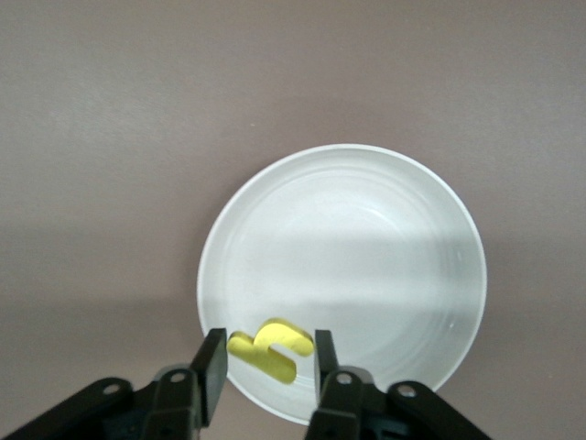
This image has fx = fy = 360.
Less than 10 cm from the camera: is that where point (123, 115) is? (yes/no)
no

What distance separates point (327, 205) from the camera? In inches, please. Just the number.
9.9

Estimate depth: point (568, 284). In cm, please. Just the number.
27.6

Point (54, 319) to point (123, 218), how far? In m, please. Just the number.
0.092

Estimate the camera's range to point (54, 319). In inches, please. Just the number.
10.2

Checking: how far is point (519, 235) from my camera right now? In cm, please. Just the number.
27.0

